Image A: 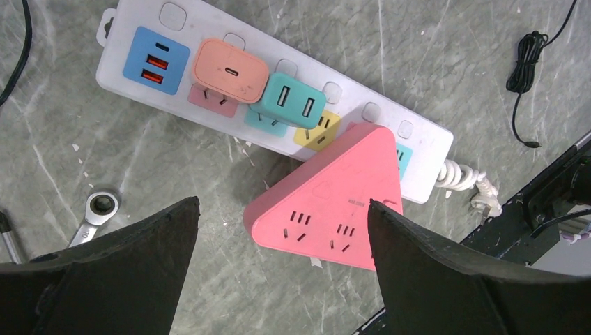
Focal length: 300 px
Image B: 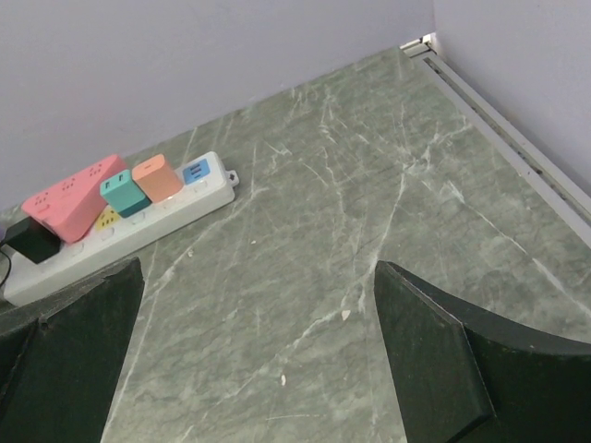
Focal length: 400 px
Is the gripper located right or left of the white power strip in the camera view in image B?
Right.
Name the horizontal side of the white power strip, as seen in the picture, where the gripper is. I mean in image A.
Right.
